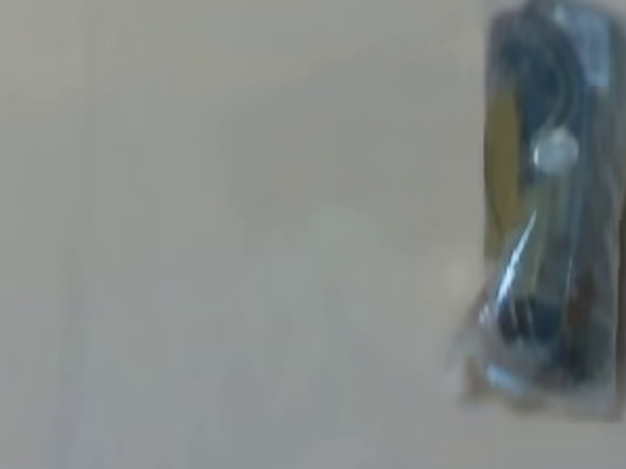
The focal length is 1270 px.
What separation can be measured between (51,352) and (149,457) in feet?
0.149

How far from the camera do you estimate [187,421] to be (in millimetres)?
362

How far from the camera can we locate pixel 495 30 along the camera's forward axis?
1.226ft

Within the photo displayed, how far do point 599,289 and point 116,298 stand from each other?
14.2cm

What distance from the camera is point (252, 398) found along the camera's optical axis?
0.364m

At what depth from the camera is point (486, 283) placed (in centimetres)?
34.9

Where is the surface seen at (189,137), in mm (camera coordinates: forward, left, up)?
(407, 39, 31)

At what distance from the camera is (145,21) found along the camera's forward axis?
42.8 cm

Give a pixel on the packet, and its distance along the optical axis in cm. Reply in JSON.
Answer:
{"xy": [557, 195], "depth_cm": 34.7}

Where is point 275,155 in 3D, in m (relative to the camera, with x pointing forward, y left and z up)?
(0.401, 0.012, 0.025)

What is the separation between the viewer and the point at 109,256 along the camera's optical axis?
0.389 meters

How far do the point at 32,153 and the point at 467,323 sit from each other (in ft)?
0.497

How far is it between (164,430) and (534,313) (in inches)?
4.31

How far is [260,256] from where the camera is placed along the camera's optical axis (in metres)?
0.385

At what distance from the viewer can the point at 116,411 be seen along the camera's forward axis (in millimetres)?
365
